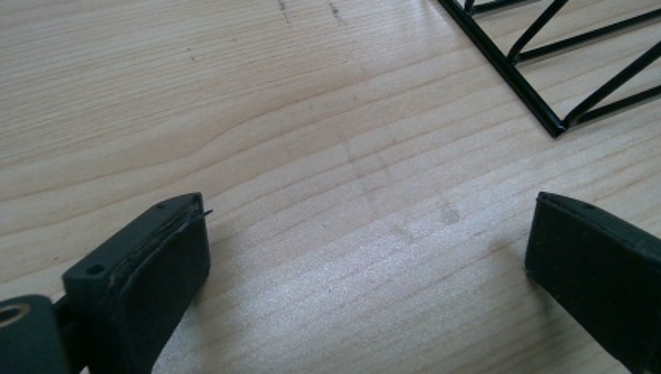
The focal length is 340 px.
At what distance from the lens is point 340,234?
4.24 inches

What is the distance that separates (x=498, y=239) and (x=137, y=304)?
98mm

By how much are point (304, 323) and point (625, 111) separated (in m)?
0.138

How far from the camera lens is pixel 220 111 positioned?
0.130m

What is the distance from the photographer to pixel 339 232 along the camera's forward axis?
0.108 meters

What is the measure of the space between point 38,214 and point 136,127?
0.043 meters

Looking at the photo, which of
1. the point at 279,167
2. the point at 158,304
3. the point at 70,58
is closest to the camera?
the point at 158,304

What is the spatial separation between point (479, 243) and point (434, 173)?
2.7cm

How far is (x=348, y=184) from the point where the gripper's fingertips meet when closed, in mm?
9

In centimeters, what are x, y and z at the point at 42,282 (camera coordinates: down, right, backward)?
(3.0, -8.9, -10.4)

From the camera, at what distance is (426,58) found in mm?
138

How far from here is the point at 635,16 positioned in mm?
145

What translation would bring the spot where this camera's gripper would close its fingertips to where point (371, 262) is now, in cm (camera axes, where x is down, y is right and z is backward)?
(1.6, 0.3, 1.0)

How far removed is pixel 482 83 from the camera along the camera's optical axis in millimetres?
132

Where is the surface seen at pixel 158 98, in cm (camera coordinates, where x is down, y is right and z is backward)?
(-3.5, -6.8, -13.3)

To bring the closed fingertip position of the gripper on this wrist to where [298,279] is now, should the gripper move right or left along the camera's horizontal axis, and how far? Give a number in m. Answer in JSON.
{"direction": "left", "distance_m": 0.019}

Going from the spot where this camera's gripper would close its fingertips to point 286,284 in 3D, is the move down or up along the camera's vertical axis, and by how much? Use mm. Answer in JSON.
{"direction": "down", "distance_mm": 22}

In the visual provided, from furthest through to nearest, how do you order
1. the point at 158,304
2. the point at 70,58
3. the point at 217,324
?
1. the point at 70,58
2. the point at 217,324
3. the point at 158,304

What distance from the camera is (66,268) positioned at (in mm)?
105

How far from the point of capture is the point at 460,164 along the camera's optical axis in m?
0.117

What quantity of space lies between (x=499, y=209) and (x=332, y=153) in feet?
0.192

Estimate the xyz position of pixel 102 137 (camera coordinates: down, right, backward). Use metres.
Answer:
(-0.019, -0.086, -0.126)

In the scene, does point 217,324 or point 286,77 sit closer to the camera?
point 217,324

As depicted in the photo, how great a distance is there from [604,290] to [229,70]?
0.137 metres

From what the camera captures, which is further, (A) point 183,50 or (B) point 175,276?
(A) point 183,50

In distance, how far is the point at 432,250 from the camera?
105 millimetres
